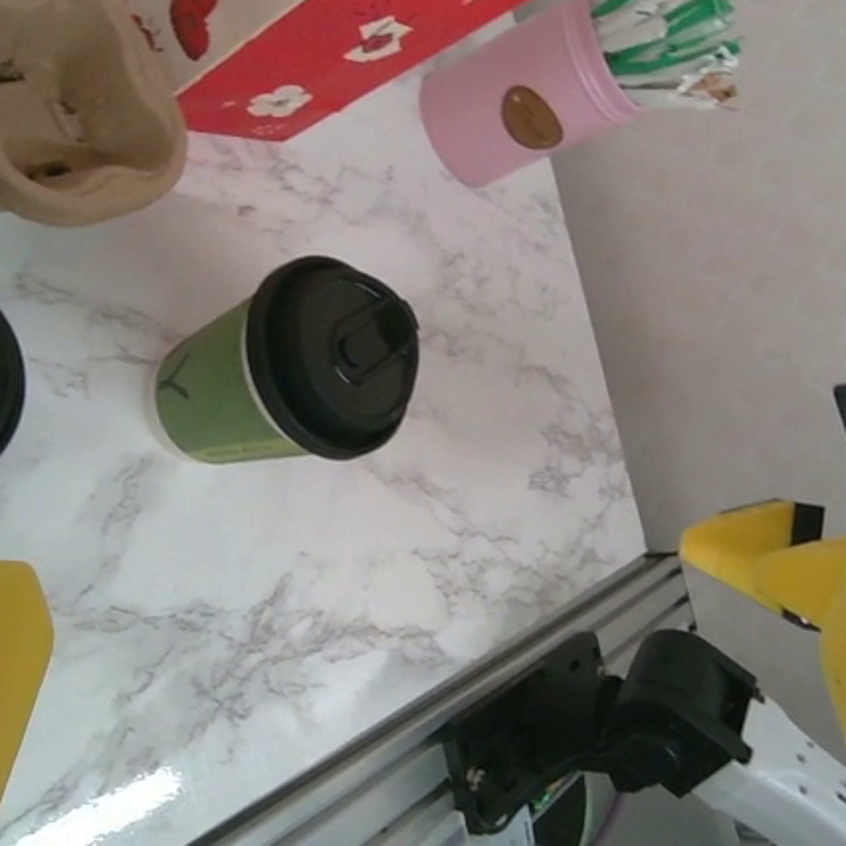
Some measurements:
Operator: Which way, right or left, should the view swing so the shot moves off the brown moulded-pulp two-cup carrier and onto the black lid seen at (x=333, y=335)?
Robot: right
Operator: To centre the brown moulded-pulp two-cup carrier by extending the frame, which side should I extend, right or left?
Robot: left
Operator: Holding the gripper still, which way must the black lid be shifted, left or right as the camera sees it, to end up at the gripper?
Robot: right
